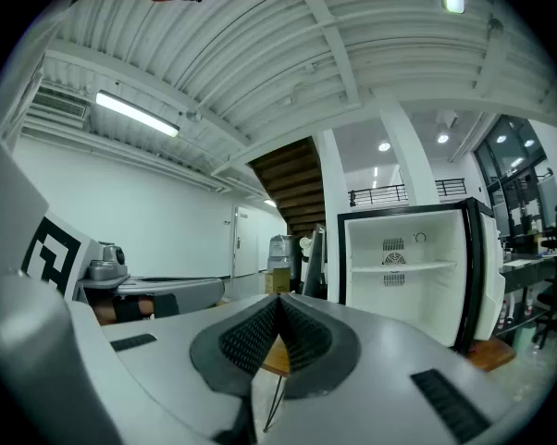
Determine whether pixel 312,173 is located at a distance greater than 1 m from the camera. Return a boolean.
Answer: True
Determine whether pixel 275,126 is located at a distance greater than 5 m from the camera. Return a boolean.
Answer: False
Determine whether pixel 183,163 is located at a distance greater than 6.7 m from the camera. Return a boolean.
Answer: False
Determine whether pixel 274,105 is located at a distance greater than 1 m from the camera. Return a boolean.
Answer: True
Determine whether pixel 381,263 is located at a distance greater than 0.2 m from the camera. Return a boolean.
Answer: True
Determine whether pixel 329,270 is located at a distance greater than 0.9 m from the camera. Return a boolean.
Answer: True
